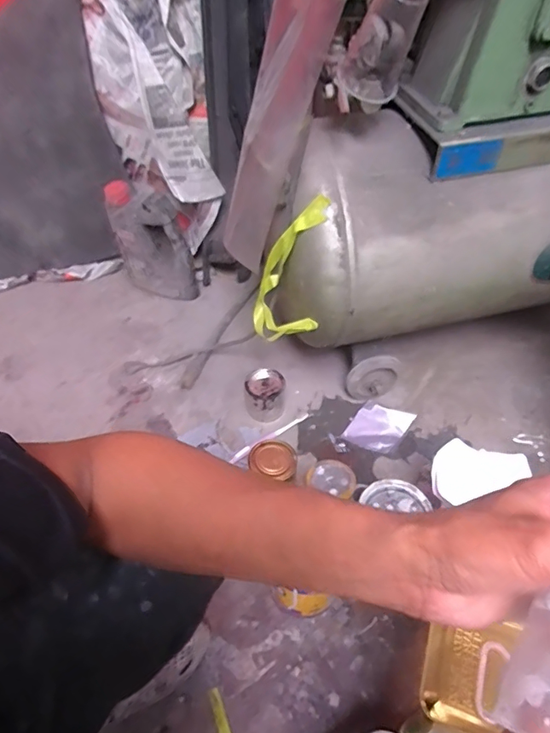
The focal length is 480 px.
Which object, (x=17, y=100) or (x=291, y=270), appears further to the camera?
(x=17, y=100)

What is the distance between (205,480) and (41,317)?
99.0cm

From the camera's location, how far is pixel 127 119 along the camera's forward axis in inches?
40.30

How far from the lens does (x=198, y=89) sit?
1.051 m

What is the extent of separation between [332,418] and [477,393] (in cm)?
31.5

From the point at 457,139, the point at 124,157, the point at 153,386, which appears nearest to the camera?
the point at 457,139

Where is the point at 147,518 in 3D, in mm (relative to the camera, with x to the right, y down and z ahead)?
(-79, 95, 290)

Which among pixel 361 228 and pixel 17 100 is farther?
pixel 17 100

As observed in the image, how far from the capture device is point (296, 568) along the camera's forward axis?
26.5cm

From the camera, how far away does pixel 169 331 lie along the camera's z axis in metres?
1.078

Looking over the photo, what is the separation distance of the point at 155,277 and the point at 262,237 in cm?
49.2

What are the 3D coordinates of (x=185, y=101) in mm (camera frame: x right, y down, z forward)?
(-193, -568, 1060)

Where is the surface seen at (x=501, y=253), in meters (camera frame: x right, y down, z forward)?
(0.313, -0.154, 0.678)

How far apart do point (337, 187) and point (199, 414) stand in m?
0.497

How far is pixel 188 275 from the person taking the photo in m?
1.086

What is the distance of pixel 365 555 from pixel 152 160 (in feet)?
3.453

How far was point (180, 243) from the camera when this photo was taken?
1.026m

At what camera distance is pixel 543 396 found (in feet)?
3.142

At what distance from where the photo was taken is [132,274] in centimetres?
115.4

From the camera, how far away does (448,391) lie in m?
0.976

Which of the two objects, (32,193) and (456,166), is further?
(32,193)

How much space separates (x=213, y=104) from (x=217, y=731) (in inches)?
44.35

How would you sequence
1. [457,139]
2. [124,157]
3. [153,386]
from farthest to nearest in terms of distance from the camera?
[124,157] > [153,386] > [457,139]
